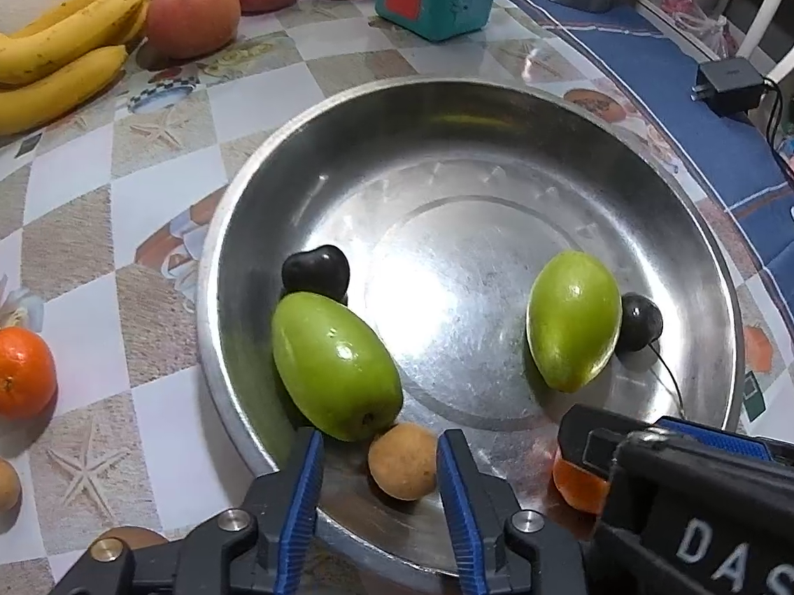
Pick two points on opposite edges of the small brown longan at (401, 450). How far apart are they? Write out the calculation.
Actual size: about 2.7 cm
Opposite edges: (400, 502), (402, 422)
Size in pixels = sqrt((402 - 400)^2 + (502 - 422)^2) = 80 px
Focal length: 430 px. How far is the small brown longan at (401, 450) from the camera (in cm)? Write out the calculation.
Distance from the camera = focal length * actual size / size in pixels = 430 * 2.7 / 80 = 14.5 cm
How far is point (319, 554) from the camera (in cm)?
13.9
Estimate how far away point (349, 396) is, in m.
0.132
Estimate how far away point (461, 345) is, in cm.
17.3
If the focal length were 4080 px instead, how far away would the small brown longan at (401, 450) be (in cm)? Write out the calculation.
Distance from the camera = focal length * actual size / size in pixels = 4080 * 2.7 / 80 = 137.7 cm
